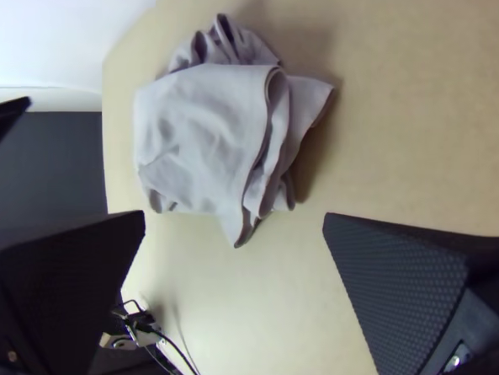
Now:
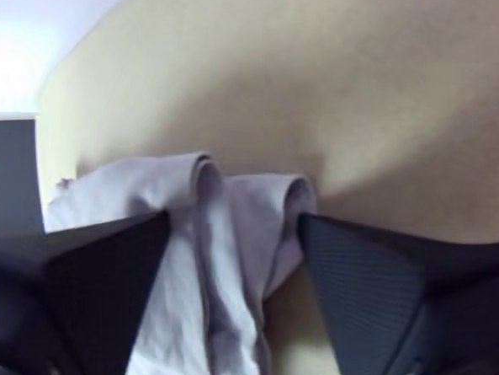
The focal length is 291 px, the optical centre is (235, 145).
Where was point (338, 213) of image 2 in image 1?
[313, 1]
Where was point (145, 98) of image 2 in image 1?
[221, 2]
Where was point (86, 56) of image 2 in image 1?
[172, 2]
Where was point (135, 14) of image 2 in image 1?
out of view
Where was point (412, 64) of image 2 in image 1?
out of view
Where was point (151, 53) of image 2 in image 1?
out of view
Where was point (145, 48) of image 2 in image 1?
out of view
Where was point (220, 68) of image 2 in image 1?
out of view
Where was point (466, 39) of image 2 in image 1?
out of view
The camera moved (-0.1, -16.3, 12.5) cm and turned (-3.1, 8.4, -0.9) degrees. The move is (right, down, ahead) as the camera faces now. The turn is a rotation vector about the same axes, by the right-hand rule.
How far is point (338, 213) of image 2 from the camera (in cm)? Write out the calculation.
Match in image 1: (313, 1)
Lens distortion: too large to triangulate
Depth by eye ≈ 10.1 cm
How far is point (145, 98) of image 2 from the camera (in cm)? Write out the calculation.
Match in image 1: (221, 2)
Lens distortion: too large to triangulate
Depth by eye ≈ 18.5 cm
